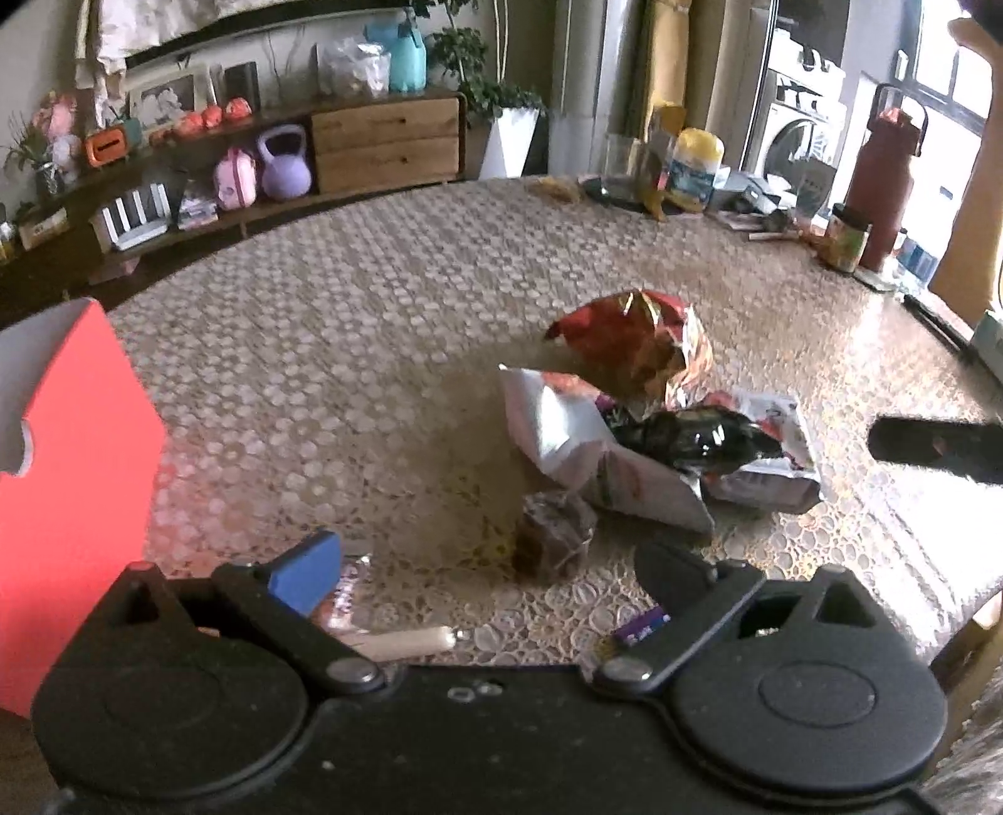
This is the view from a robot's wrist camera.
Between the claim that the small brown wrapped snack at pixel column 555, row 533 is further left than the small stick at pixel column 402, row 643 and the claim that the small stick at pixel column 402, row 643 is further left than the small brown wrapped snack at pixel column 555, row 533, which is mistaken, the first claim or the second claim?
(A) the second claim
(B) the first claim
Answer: (B)
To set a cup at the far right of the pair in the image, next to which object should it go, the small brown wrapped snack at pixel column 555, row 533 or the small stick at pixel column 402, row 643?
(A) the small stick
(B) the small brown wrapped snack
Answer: (B)
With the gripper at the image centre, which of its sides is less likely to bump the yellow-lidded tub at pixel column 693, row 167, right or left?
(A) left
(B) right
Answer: (A)
